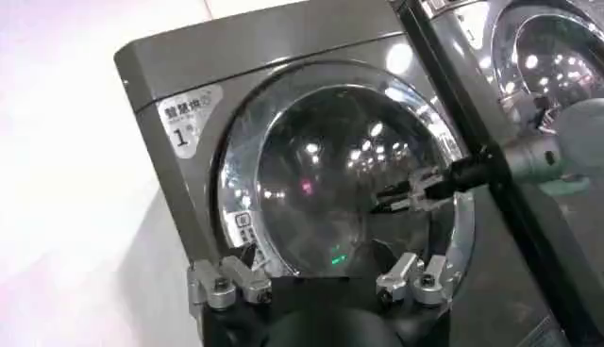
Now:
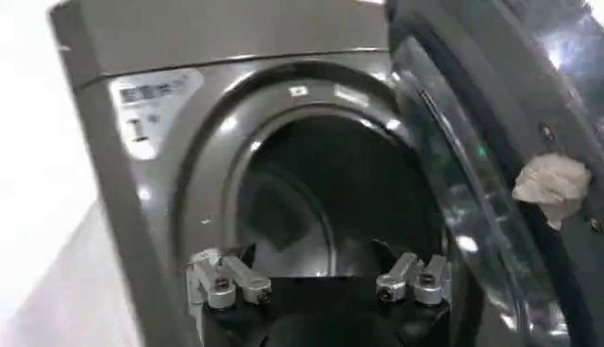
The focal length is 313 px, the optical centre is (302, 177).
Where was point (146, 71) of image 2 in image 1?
[182, 91]
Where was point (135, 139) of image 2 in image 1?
[179, 143]
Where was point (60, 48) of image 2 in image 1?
[123, 82]
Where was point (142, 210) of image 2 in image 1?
[189, 194]
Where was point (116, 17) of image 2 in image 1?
[156, 53]
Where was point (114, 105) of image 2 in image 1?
[162, 121]
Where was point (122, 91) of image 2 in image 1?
[166, 110]
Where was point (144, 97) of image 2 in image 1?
[182, 112]
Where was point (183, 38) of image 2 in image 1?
[205, 60]
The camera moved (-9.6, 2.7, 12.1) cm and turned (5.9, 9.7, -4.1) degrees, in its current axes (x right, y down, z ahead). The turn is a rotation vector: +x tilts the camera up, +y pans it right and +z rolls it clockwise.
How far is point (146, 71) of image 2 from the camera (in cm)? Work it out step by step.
Same point in image 1: (182, 91)
Lens distortion: small
Without the rotation = (182, 91) rotated by (-5.9, -9.7, 4.1) degrees = (126, 109)
Disparity in y = 109 - 71 = 38 px
Pixels from centre = 109 - 177 = -68 px
Depth = (focal length * move down - pixels from centre * move ahead) / disparity = (313 * 2.7 - (-68) * 12.1) / 38 = (845.1 - (-822.8)) / 38 = 1667.9 / 38 = 43.9 cm
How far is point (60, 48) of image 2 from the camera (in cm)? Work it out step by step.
Same point in image 1: (123, 82)
Lens distortion: small
Without the rotation = (123, 82) rotated by (-5.9, -9.7, 4.1) degrees = (59, 92)
Disparity in y = 92 - 48 = 44 px
Pixels from centre = 92 - 177 = -85 px
Depth = (focal length * move down - pixels from centre * move ahead) / disparity = (313 * 2.7 - (-85) * 12.1) / 44 = (845.1 - (-1028.5)) / 44 = 1873.6 / 44 = 42.6 cm
